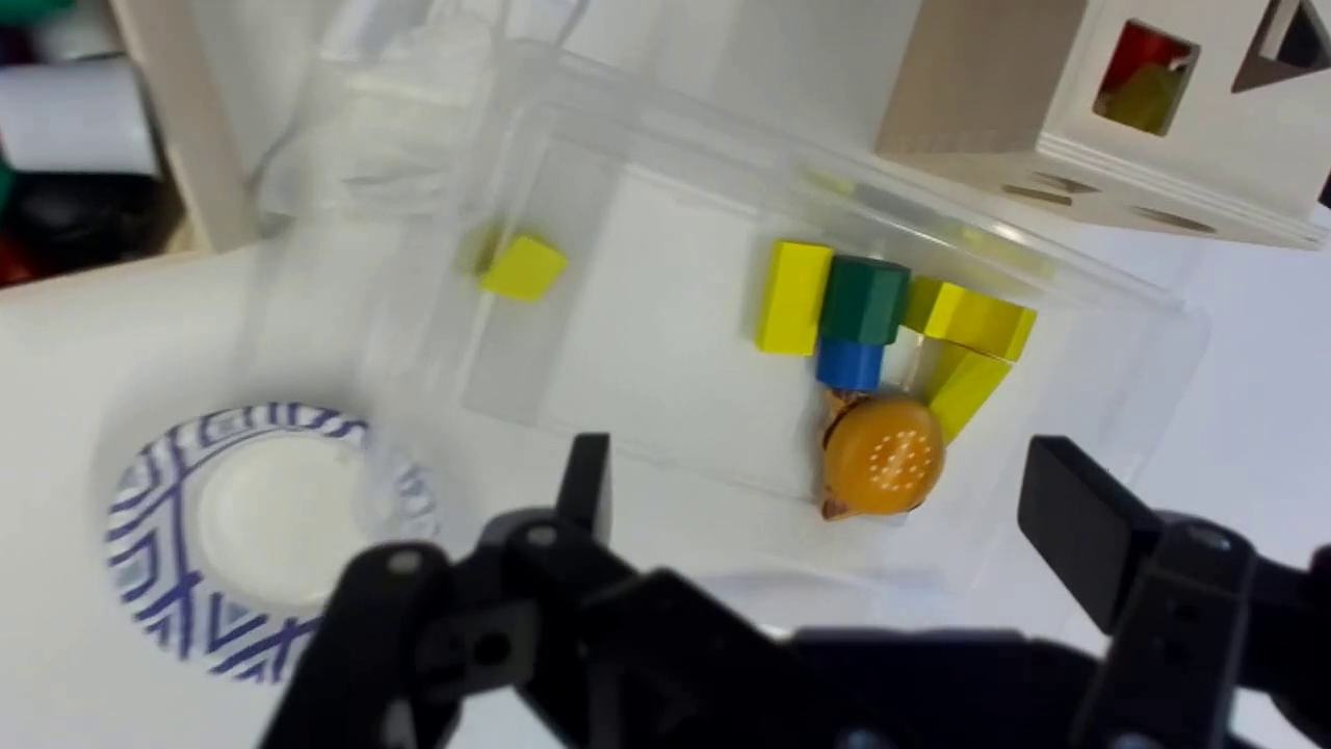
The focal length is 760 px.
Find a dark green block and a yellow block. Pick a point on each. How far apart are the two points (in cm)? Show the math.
Dark green block: pixel (866, 294), depth: about 39.1 cm
Yellow block: pixel (802, 261), depth: about 40.1 cm
Difference in the image plane: about 3.6 cm
Depth difference = 40.1 - 39.1 = 1.0 cm
Distance = sqrt(difference in the image plane^2 + depth difference^2) = sqrt(3.6^2 + 1.0^2) = 3.7 cm
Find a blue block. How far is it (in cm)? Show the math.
Pixel: (847, 360)
Opposite edges: (817, 361), (880, 370)
Apparent span = sqrt((880 - 817)^2 + (370 - 361)^2) = 64 px
True span: about 3.4 cm
Depth = focal length * true span / apparent span = 760 * 3.4 / 64 = 40.4 cm
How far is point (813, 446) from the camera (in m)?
0.449
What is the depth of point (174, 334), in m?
0.375
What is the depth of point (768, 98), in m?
0.392
